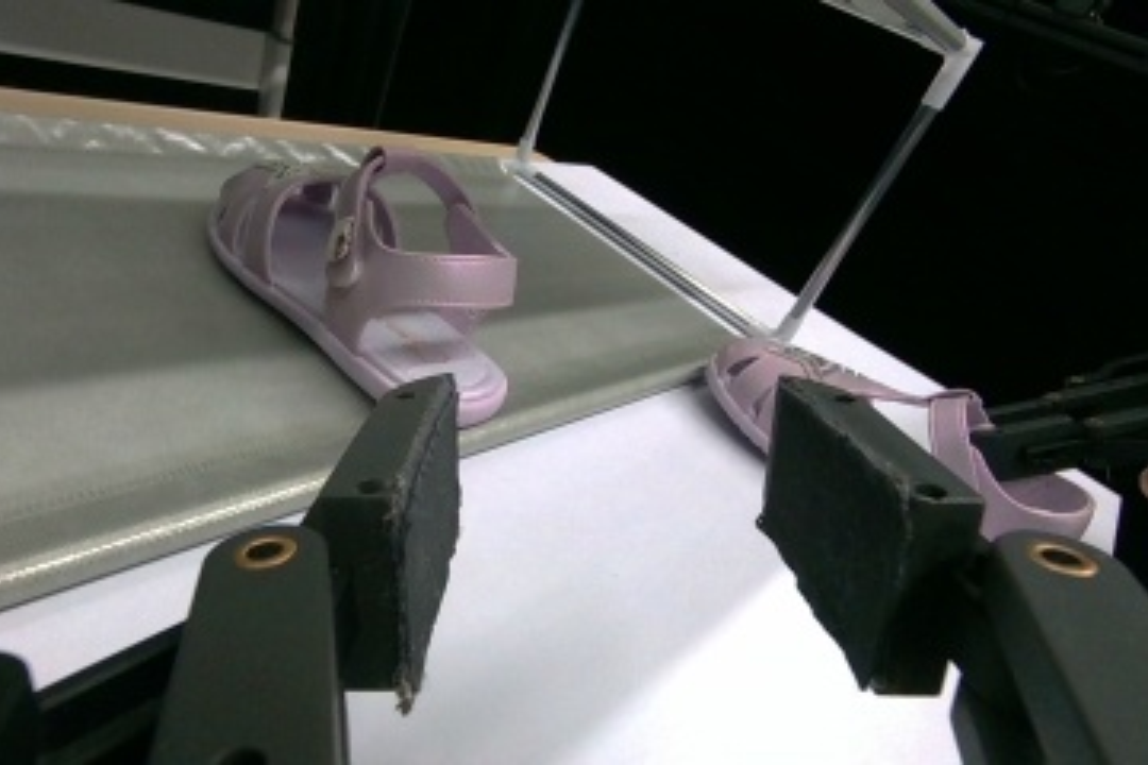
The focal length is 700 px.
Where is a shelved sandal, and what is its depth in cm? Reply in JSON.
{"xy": [387, 304], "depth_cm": 22.9}
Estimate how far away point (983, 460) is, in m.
0.28
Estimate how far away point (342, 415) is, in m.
0.24
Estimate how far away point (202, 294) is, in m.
0.27
